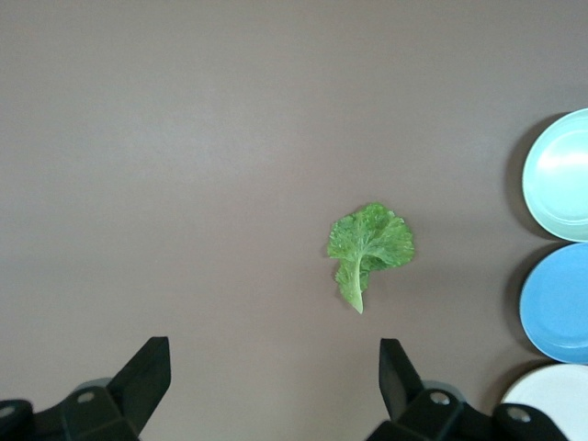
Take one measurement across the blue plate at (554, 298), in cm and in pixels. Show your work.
True size ≈ 17.3 cm
Edge pixels: (554, 253), (554, 358)
Apparent size = 358 - 253 = 105 px
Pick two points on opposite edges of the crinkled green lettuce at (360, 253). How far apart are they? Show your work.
True size ≈ 14.0 cm
Edge pixels: (336, 279), (396, 216)
Apparent size = sqrt((396 - 336)^2 + (279 - 216)^2) = 87 px
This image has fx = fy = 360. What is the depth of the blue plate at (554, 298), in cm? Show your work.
Depth = focal length * true size / apparent size = 360 * 17.3 / 105 = 59.3 cm
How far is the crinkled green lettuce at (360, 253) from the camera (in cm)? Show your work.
Depth = focal length * true size / apparent size = 360 * 14.0 / 87 = 57.9 cm
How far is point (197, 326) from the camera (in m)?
0.608
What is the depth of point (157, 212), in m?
0.583
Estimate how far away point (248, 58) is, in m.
0.545
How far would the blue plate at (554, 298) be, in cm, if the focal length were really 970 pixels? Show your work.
Depth = focal length * true size / apparent size = 970 * 17.3 / 105 = 159.8 cm
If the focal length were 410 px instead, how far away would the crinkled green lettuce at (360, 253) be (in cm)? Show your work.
Depth = focal length * true size / apparent size = 410 * 14.0 / 87 = 66.0 cm
